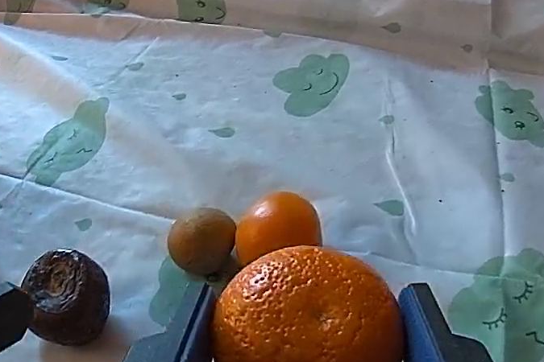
Put a dot at the midpoint of the small brown fruit at (x=201, y=238) and the orange at (x=309, y=340): is the small brown fruit at (x=201, y=238) to the dot's left or right?
[a] right
[b] left
b
If a function returns true when its first argument is nearer the camera, does `check(the small brown fruit at (x=201, y=238), the orange at (x=309, y=340))` return true?
[a] yes
[b] no
b
Project the centers of the dark round fruit at (x=67, y=289) and the small brown fruit at (x=201, y=238) onto the image's horizontal axis. Which end of the resulting interval, left or right, comes from the dark round fruit at (x=67, y=289)?
[a] left
[b] right
a
After mirroring the image left-to-right, would the orange at (x=309, y=340) sit to the left or right of the dark round fruit at (x=67, y=289)?
[a] left
[b] right
a
Which direction should the small brown fruit at (x=201, y=238) be pushed, toward the camera or away from the camera, so it ends up the same distance from the lens as the orange at (x=309, y=340)?
[a] away from the camera
[b] toward the camera
b
